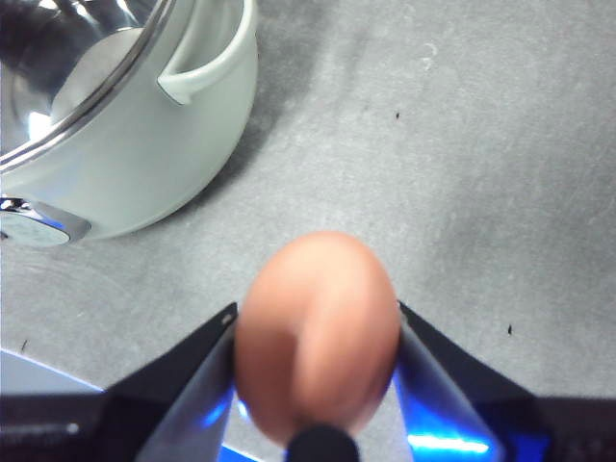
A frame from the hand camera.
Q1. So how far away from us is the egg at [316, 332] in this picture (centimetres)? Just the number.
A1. 9.3

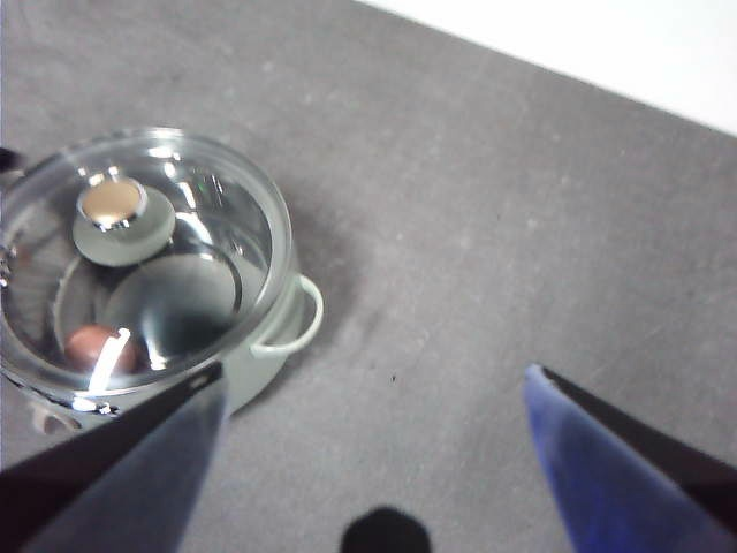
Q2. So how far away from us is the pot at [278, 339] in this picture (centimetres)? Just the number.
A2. 40.5

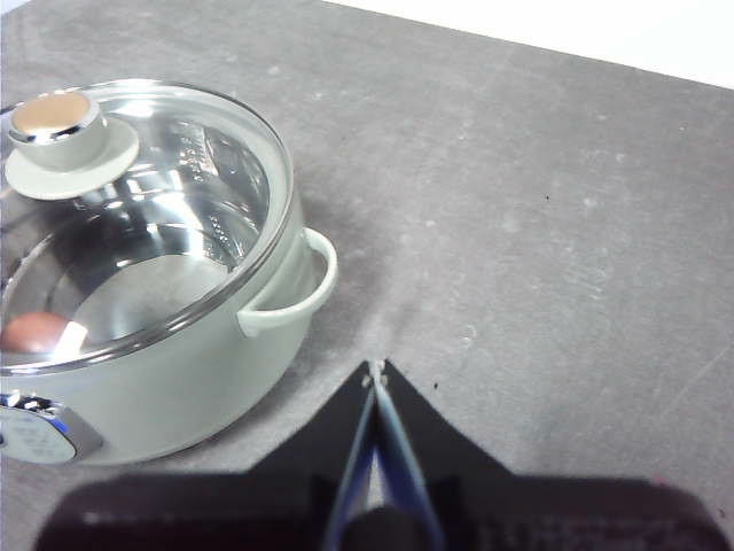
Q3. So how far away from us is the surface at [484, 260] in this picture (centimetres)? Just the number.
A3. 45.6

